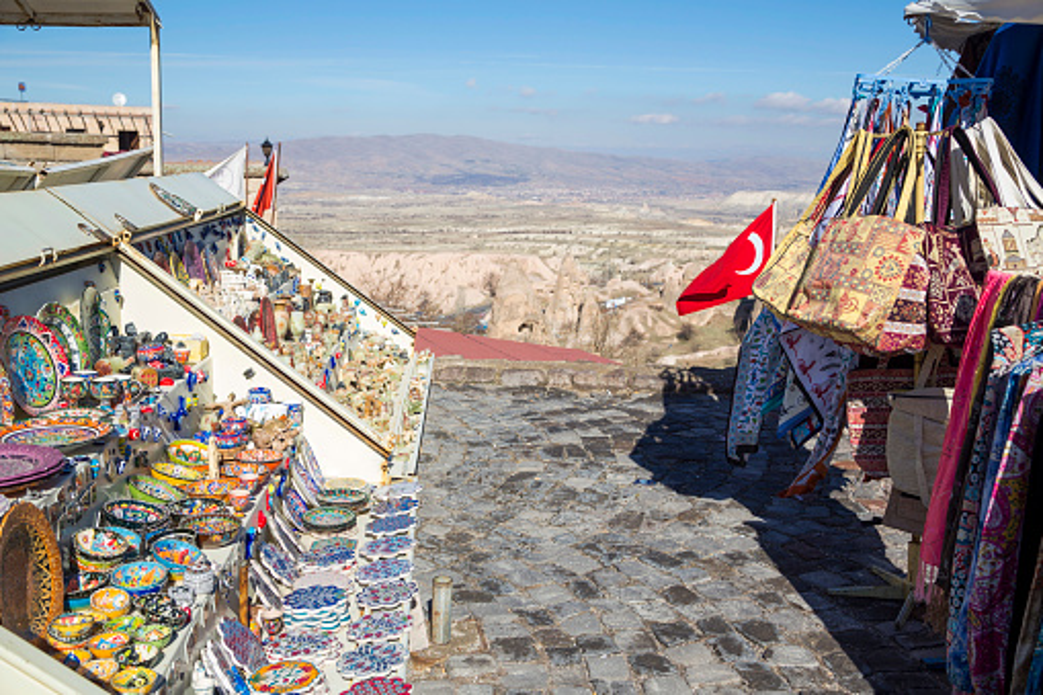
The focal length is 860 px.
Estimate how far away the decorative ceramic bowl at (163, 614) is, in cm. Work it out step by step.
Edges: (135, 603), (190, 616)
Physical size ≈ 25.6 cm
Size in pixels = sqrt((190 - 135)^2 + (616 - 603)^2) = 57 px
Depth = focal length * physical size / size in pixels = 860 * 25.6 / 57 = 386.2 cm
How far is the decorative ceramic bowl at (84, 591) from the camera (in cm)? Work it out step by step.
Edges: (65, 584), (109, 584)
Physical size ≈ 19.3 cm
Size in pixels = 109 - 65 = 44 px
Depth = focal length * physical size / size in pixels = 860 * 19.3 / 44 = 377.2 cm
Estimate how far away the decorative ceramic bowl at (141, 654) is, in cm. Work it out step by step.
Edges: (114, 655), (162, 655)
Physical size ≈ 19.5 cm
Size in pixels = 162 - 114 = 48 px
Depth = focal length * physical size / size in pixels = 860 * 19.5 / 48 = 349.4 cm
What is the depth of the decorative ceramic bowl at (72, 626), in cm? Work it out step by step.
Edges: (47, 628), (95, 628)
Physical size ≈ 19.5 cm
Size in pixels = 95 - 47 = 48 px
Depth = focal length * physical size / size in pixels = 860 * 19.5 / 48 = 349.4 cm
